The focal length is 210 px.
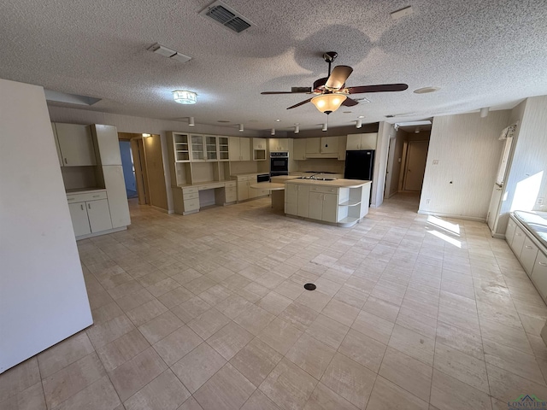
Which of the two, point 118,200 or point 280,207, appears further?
point 280,207

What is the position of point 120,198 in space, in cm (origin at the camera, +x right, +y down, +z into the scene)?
(-326, -14, 448)

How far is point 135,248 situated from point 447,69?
16.3ft

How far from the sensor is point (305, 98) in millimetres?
3449

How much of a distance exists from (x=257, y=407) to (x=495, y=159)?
6363 mm

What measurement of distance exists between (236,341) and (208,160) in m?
5.37

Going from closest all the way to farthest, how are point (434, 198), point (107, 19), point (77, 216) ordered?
point (107, 19), point (77, 216), point (434, 198)

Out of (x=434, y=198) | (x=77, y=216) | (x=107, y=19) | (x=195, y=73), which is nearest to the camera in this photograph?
(x=107, y=19)

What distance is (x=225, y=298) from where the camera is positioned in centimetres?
233

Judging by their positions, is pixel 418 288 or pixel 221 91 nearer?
pixel 418 288

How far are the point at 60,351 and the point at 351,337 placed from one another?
2424 mm

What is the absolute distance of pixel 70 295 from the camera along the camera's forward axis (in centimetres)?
184

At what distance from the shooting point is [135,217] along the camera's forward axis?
554 centimetres

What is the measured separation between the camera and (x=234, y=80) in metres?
2.58

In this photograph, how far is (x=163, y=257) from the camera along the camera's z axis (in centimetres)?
330

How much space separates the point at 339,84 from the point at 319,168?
6.29 metres

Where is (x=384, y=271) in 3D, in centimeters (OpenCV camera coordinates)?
(149, 89, 284)

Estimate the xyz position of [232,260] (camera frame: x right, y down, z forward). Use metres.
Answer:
(-0.61, 0.84, 3.17)

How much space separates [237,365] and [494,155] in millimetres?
6364

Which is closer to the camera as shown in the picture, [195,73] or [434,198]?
[195,73]

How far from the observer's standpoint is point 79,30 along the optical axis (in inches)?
60.4

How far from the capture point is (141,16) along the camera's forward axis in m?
1.40

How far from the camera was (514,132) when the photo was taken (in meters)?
3.75
